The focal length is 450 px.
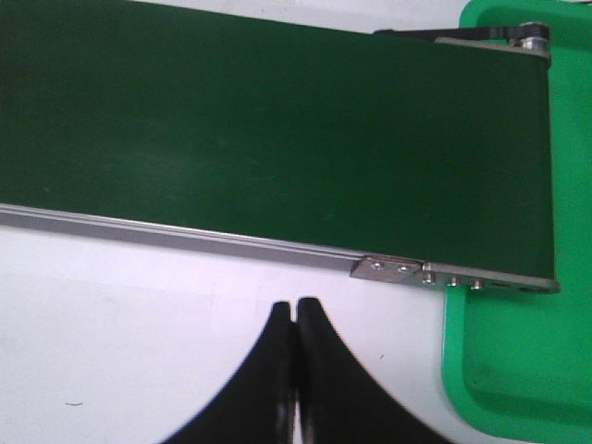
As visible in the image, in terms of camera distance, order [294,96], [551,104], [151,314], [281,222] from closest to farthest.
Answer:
[281,222]
[294,96]
[151,314]
[551,104]

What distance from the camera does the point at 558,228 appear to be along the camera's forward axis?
1.140ft

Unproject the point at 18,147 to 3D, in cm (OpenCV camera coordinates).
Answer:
(-16.2, -3.8, 27.1)

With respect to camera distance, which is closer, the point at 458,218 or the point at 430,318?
the point at 458,218

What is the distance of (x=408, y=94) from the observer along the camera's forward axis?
0.294m

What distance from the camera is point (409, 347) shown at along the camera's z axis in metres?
0.319

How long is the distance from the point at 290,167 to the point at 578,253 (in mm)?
231

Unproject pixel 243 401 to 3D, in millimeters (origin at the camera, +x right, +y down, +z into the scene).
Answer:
(-8, 29, 71)

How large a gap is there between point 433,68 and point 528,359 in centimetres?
21.0

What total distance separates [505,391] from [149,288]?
0.256 metres

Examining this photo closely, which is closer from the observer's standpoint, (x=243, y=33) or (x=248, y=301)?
(x=243, y=33)

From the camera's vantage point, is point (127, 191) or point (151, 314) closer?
point (127, 191)

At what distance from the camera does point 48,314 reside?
31.5 cm

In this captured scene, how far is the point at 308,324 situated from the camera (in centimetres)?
9.7

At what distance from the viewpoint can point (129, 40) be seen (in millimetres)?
294

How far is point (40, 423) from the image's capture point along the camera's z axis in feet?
0.966

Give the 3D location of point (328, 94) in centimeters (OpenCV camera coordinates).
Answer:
(2.3, -7.5, 29.2)

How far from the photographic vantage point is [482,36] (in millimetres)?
316

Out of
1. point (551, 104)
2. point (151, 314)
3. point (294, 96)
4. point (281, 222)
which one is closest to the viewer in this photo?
point (281, 222)

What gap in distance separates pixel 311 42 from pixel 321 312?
24.0cm

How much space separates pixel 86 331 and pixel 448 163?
263 millimetres

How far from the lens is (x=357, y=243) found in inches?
10.48

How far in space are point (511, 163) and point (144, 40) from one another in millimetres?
244
